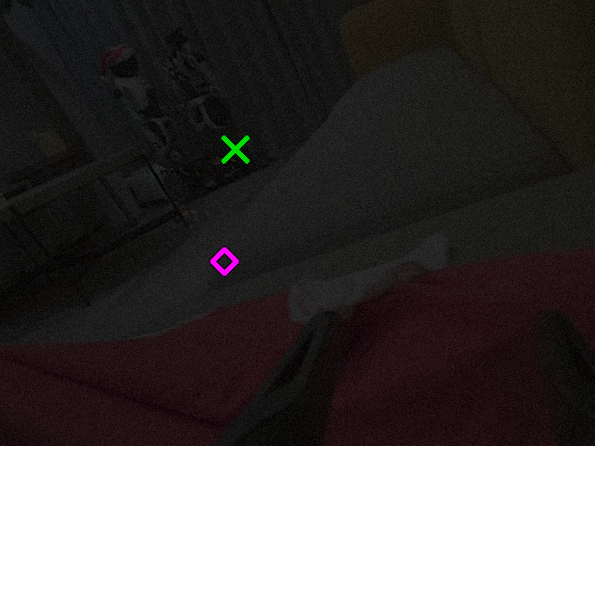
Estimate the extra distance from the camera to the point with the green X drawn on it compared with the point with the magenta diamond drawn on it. 293.7cm
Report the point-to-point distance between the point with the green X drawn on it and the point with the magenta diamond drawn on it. 300.3cm
